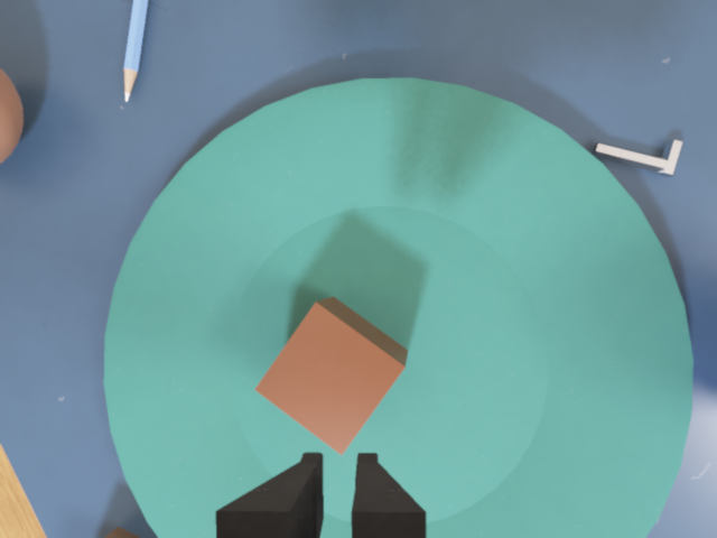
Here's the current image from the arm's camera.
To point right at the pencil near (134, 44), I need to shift 10.7 centimeters left and 16.6 centimeters up.
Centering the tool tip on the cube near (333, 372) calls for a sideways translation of 0.7 centimeters left.
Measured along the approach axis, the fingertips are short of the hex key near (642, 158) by 9.2 centimeters.
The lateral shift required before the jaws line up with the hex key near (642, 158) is 12.6 centimeters right.
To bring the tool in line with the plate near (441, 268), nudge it right.
